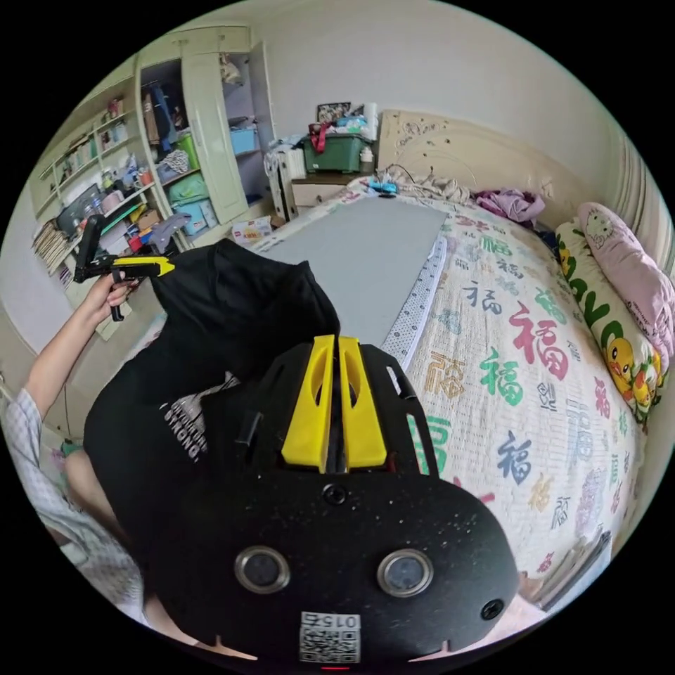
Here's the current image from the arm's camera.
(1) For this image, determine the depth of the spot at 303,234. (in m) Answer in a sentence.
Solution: From the viewpoint of this photo, the spot at 303,234 is 0.964m away.
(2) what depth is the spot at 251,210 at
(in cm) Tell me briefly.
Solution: The camera is separated from the spot at 251,210 by 280.1cm.
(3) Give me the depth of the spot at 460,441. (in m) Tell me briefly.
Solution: The camera is separated from the spot at 460,441 by 0.368m.
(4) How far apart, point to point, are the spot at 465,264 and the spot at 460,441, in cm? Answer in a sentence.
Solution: A straight line from the spot at 465,264 to the spot at 460,441 would be 78.2cm long.
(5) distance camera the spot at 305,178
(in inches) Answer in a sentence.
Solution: In camera coordinates, the spot at 305,178 has a depth of 74.0in.
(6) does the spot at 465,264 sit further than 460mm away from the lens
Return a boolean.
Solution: True
